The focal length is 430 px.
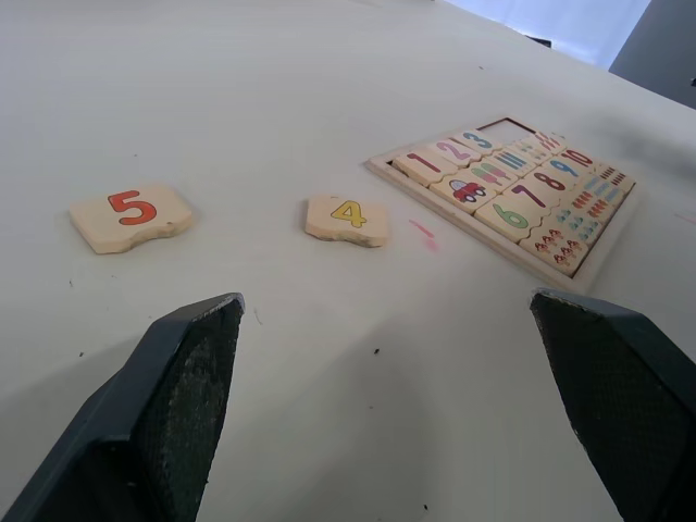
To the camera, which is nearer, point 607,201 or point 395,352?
point 395,352

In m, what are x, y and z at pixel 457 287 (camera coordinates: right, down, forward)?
(0.045, 0.011, 0.175)

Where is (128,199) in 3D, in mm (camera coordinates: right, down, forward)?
(-81, -22, 157)

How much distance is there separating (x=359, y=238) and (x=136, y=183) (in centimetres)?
9.2

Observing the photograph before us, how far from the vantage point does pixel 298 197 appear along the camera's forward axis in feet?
0.635

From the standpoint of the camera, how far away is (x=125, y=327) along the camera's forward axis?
121 mm

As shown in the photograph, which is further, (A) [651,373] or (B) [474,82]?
(B) [474,82]

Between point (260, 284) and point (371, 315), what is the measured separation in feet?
0.131

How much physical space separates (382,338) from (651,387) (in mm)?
88

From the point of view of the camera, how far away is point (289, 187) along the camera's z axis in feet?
0.646

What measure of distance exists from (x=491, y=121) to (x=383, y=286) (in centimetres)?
24.4

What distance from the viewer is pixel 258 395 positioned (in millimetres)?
116

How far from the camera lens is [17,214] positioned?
141 mm

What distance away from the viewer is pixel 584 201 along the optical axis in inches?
10.51

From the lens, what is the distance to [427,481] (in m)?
0.111

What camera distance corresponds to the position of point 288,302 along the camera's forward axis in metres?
0.144

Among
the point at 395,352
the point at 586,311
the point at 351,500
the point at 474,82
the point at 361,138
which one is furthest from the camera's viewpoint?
the point at 474,82

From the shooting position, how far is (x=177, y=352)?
0.218ft

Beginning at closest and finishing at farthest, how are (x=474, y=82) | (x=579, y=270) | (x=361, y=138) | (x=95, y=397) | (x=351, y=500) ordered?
(x=95, y=397)
(x=351, y=500)
(x=579, y=270)
(x=361, y=138)
(x=474, y=82)

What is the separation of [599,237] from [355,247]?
15.3cm

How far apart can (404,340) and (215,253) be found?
0.238 feet

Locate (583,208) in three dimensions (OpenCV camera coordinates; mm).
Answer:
(144, -31, 259)

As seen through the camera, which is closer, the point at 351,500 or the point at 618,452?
the point at 618,452
